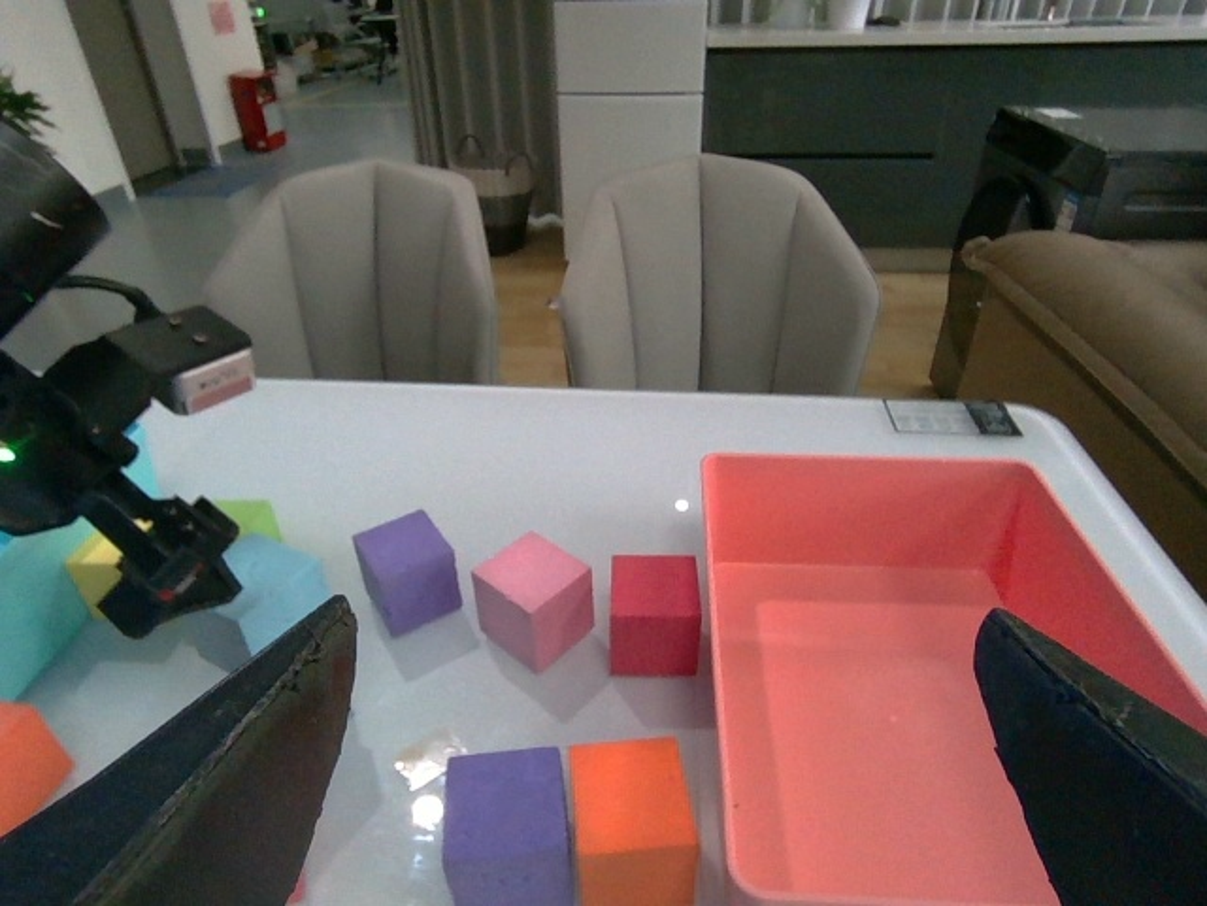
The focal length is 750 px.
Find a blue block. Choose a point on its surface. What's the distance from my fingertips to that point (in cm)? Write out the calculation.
Where the fingertips would meet: at (663, 631), depth ≈ 10.0 cm
Blue block: at (283, 580), depth ≈ 48.8 cm
Forward = object depth − fingertip depth = 48.8 − 10.0 = 38.8 cm
Right of the fingertips ≈ -21.7 cm
Down from the fingertips ≈ 5.5 cm
Straight-line distance = √(forward² + right² + down²) = √(38.8² + (-21.7)² + 5.5²) = 44.8 cm
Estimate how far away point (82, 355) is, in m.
0.335
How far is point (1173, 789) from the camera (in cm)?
6.9
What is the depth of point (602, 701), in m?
0.519
